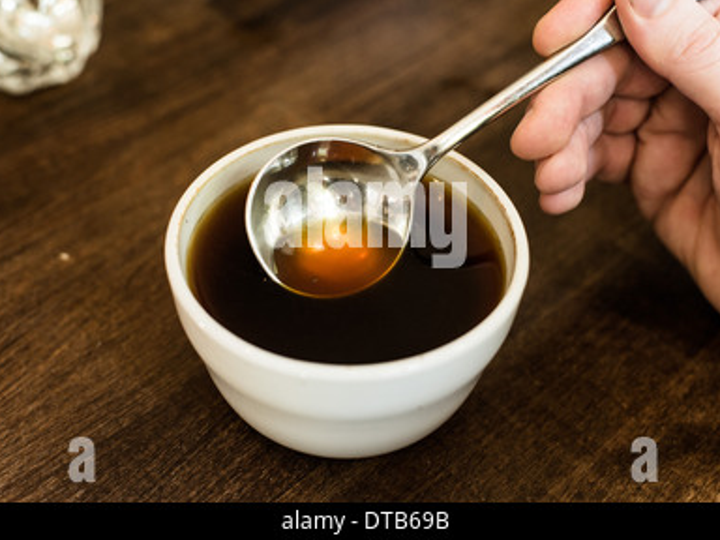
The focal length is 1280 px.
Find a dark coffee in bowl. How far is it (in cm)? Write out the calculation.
Pixel: (353, 317)
Opposite edges: (192, 284), (495, 302)
Size in the image = √((495 − 192)² + (302 − 284)²) = 304 px
True size ≈ 8.8 cm
Depth = focal length × true size ÷ size in the image = 1280 × 8.8 ÷ 304 = 37.1 cm
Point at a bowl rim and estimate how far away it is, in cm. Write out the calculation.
Pixel: (344, 368)
Opposite edges: (164, 255), (524, 285)
Size in the image = √((524 − 164)² + (285 − 255)²) = 361 px
True size ≈ 9.2 cm
Depth = focal length × true size ÷ size in the image = 1280 × 9.2 ÷ 361 = 32.6 cm
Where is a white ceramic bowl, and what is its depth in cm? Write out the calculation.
Pixel: (342, 389)
Opposite edges: (173, 291), (488, 359)
Size in the image = √((488 − 173)² + (359 − 291)²) = 322 px
True size ≈ 8.3 cm
Depth = focal length × true size ÷ size in the image = 1280 × 8.3 ÷ 322 = 33.0 cm
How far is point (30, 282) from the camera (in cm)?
40.2
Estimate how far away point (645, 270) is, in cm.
42.0
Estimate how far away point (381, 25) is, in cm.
51.8
